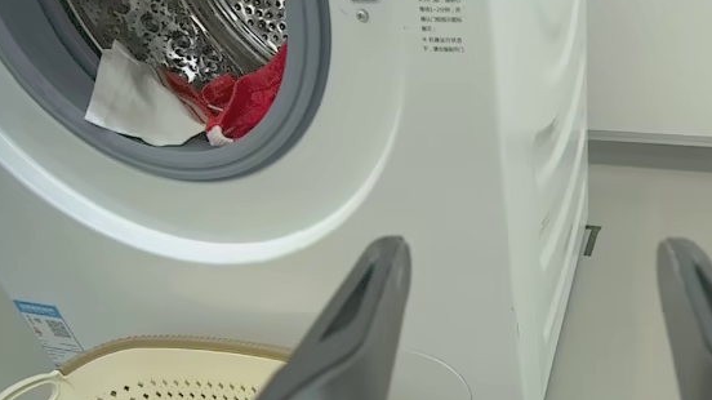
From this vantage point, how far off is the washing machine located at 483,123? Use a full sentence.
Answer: Seen from the camera, the washing machine located at 483,123 lies at a depth of 428mm.
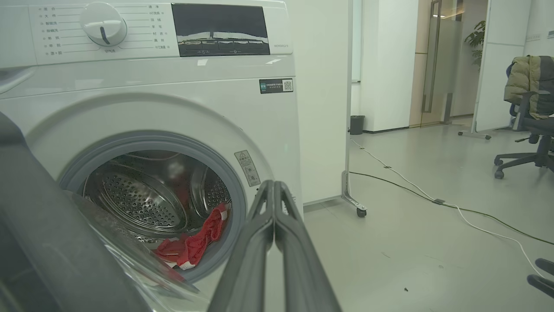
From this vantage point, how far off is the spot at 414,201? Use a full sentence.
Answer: Seen from the camera, the spot at 414,201 lies at a depth of 1233mm.
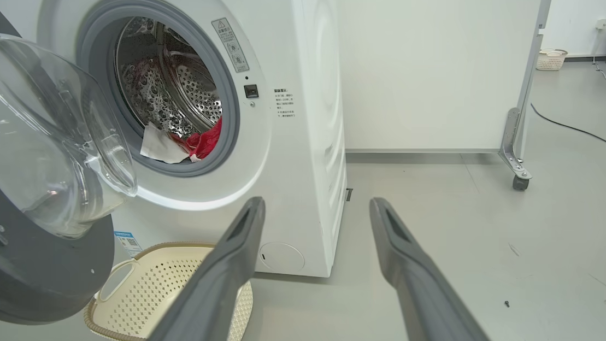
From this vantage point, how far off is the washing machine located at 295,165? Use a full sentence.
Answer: Seen from the camera, the washing machine located at 295,165 lies at a depth of 469mm.
